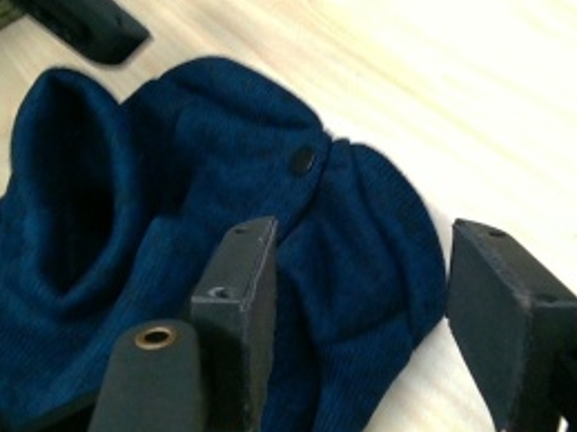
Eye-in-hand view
Input: Give me the depth of the spot at (513, 346). Measure in cm.
Output: 7.1 cm.
Input: Compare the depth of the spot at (497, 136) and the spot at (121, 30). Which is farther?
Output: The spot at (497, 136).
Input: The spot at (161, 70): less than 50 cm from camera? Answer yes or no.
Output: Yes.
Input: how far away is the spot at (393, 230) from the camera in this shot
Measure in cm.
Output: 18.8 cm.
